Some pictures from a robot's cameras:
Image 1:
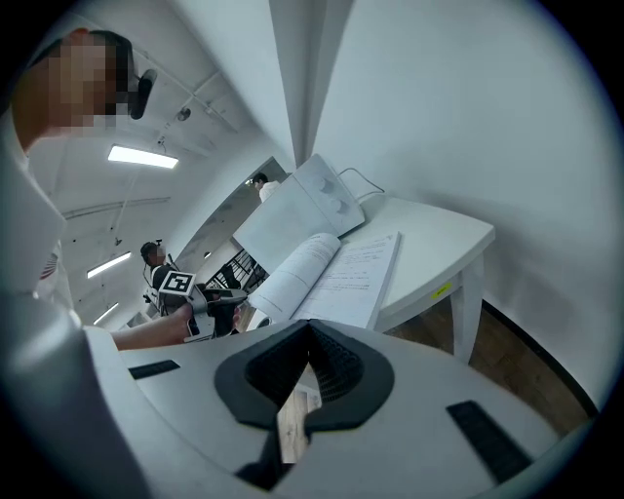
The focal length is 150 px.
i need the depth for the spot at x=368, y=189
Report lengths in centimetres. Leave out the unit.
107.1

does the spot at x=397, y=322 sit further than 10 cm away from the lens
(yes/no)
yes

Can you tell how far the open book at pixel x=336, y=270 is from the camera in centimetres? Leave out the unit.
33.3

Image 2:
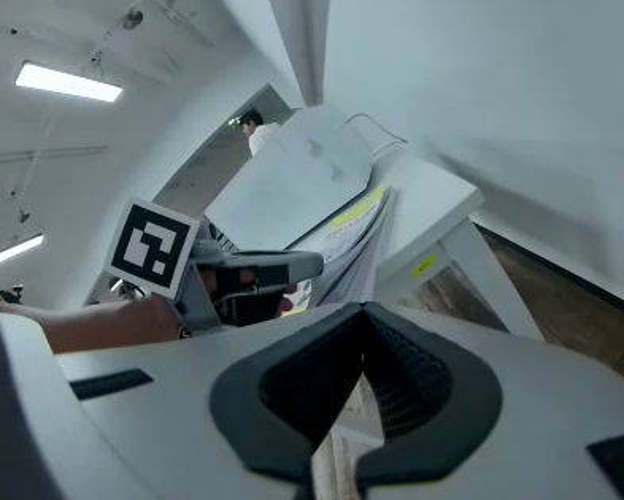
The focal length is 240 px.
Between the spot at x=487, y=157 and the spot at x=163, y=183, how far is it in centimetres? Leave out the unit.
425.9

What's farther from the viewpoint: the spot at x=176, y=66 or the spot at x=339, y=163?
spot at x=176, y=66

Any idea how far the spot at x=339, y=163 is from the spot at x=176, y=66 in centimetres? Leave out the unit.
398.8

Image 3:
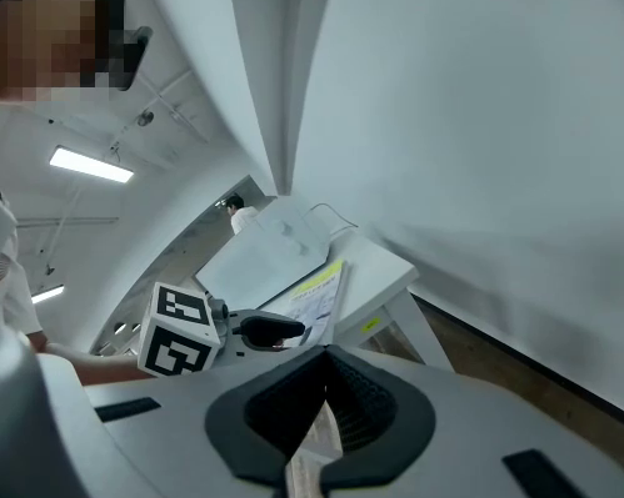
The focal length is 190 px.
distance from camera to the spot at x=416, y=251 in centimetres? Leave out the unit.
79.2

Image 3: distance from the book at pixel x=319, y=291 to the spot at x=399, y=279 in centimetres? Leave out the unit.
18.8

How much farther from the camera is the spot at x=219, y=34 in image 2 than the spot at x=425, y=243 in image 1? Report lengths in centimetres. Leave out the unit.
228.6

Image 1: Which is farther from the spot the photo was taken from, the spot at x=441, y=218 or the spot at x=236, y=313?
spot at x=236, y=313

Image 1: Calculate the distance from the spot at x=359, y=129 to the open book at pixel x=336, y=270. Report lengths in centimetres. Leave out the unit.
75.7

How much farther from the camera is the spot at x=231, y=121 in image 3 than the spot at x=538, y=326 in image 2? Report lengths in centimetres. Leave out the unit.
108.8

